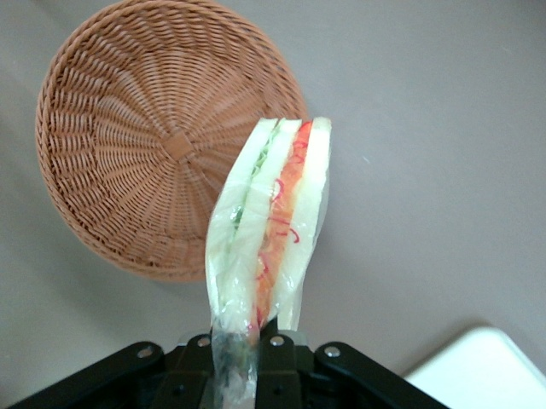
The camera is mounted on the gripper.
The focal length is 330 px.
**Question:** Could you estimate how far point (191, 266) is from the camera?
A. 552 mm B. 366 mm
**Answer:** B.

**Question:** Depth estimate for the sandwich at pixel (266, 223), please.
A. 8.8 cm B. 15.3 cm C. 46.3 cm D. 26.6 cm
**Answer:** B.

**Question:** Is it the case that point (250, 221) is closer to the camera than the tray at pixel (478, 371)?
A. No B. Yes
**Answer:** B.

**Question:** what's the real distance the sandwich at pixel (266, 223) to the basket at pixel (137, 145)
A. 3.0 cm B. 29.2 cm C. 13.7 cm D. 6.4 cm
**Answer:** B.

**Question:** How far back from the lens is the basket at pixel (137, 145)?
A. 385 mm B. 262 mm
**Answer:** A.

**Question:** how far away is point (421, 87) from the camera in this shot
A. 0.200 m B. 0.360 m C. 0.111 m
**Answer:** B.

